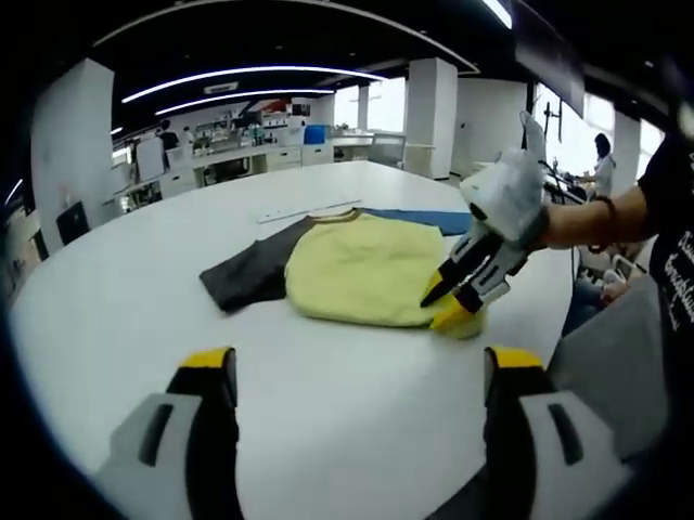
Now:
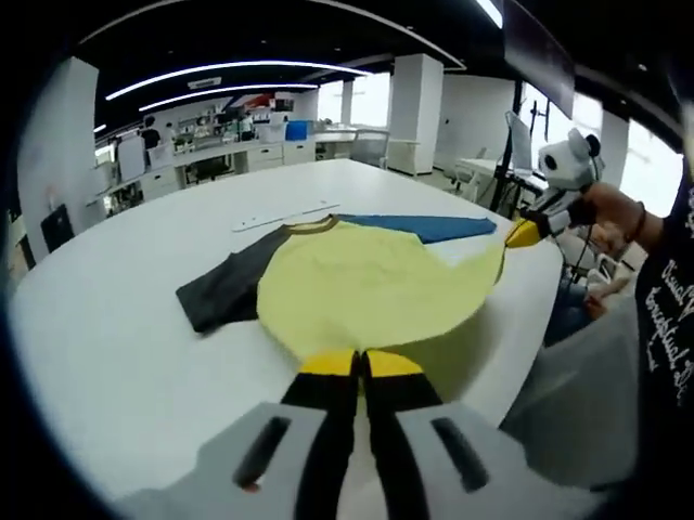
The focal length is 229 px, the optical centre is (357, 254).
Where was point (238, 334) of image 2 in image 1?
[265, 311]
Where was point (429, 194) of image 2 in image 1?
[449, 192]
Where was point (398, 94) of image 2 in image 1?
[413, 99]
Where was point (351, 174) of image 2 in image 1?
[372, 174]
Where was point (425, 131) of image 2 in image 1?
[441, 136]
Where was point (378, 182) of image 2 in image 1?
[399, 181]
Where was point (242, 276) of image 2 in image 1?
[268, 259]
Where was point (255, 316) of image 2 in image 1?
[282, 296]
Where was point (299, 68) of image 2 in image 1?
[315, 74]
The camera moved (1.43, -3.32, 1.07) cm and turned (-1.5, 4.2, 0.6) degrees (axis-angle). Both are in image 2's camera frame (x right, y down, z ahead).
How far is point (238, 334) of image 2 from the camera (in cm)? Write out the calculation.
Same point in image 1: (265, 311)
Lens distortion: too large to triangulate
Depth by eye: about 25.3 cm
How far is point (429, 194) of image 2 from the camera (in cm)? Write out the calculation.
Same point in image 1: (449, 192)
Lens distortion: too large to triangulate
Depth by eye: about 78.1 cm
